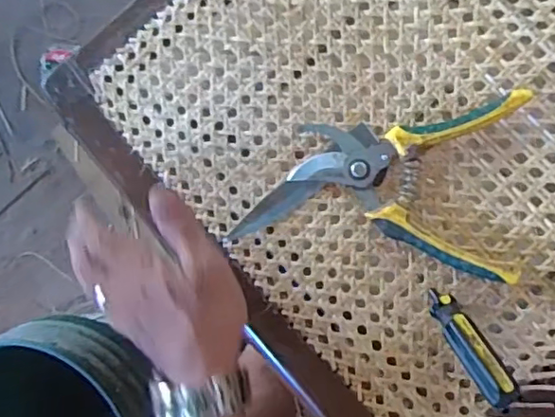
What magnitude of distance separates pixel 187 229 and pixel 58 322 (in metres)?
0.397

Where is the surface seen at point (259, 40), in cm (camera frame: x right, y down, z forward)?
(-1.2, -13.5, 45.6)

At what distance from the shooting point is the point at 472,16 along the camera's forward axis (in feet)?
1.307

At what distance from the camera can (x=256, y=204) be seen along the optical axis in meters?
0.464

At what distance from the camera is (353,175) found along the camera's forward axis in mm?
420

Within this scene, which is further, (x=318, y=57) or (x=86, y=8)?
(x=86, y=8)

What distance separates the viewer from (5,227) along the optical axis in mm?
1144

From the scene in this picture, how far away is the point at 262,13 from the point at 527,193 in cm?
25.1

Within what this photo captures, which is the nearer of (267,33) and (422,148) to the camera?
(422,148)

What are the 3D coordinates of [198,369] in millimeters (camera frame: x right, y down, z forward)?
(-47, 103, 386)

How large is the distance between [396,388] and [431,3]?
0.970ft

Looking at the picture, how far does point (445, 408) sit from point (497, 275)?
0.113 m

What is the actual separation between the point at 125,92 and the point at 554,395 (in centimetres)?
41.4

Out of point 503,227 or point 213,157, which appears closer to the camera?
point 503,227

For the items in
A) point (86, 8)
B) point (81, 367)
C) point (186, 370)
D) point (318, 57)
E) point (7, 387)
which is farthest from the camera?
point (86, 8)

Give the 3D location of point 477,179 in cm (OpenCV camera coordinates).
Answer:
(15.0, -2.2, 40.2)

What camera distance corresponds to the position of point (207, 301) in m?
0.393

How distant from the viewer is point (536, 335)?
0.391 metres

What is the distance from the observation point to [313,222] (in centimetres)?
44.7

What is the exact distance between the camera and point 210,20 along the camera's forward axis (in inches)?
18.52

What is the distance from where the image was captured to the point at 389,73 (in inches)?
16.60

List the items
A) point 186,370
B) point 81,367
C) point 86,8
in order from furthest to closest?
point 86,8
point 81,367
point 186,370

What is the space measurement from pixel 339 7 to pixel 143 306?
0.262 meters
